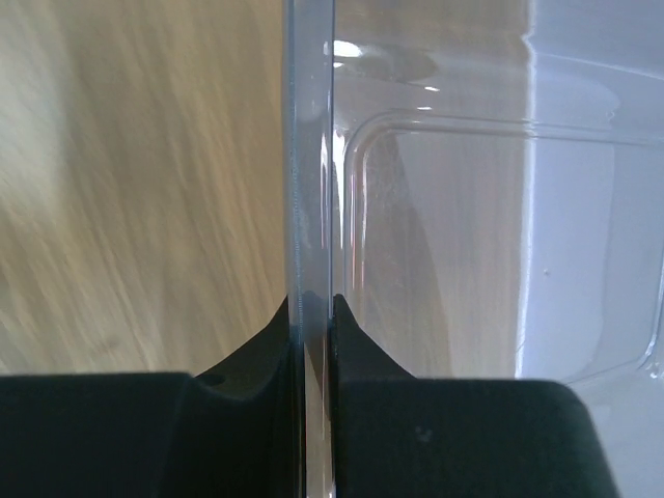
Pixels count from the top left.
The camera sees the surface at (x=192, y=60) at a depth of 20 cm.
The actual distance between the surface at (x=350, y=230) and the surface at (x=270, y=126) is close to 9 cm.
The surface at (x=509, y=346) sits 23 cm from the camera.
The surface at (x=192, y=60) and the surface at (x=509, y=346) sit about 23 cm from each other.
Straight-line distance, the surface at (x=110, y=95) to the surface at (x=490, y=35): 18 cm.
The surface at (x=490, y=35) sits 19 cm from the camera.
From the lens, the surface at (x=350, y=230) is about 19 cm away.
